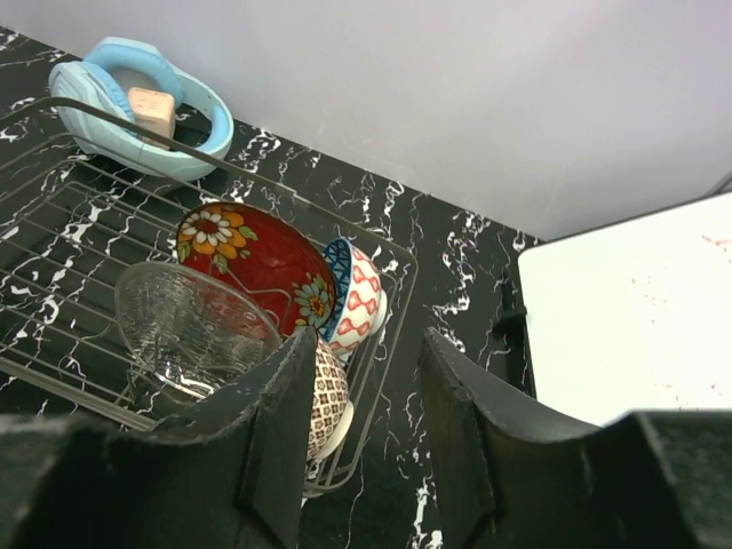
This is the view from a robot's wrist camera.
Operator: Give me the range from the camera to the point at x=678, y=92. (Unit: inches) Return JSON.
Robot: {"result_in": 21.6}
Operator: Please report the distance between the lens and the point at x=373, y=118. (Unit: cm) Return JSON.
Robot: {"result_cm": 65.5}
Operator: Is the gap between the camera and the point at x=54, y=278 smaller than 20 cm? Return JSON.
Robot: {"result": false}
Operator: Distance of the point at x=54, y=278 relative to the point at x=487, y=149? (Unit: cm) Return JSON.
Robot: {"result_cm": 56.5}
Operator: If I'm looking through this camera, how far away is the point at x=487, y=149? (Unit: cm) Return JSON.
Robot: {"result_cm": 65.6}
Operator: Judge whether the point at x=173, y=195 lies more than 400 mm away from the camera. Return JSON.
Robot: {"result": true}
